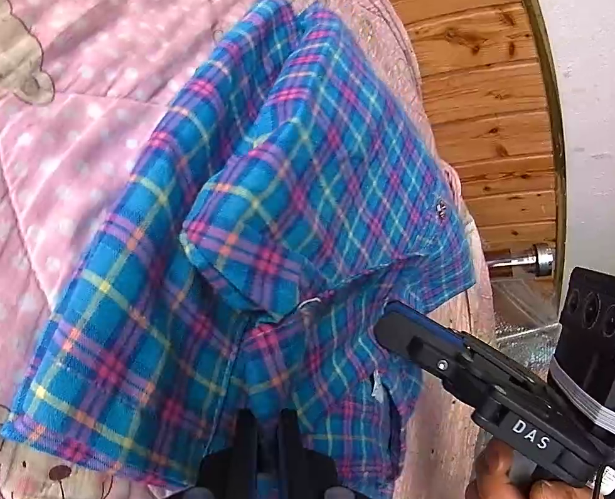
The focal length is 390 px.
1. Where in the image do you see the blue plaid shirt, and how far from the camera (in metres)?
[290, 200], 0.133 metres
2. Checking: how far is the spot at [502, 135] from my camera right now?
Around 0.565 metres.
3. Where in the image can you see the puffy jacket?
I don't see any puffy jacket in this image.
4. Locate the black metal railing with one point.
I don't see a black metal railing.
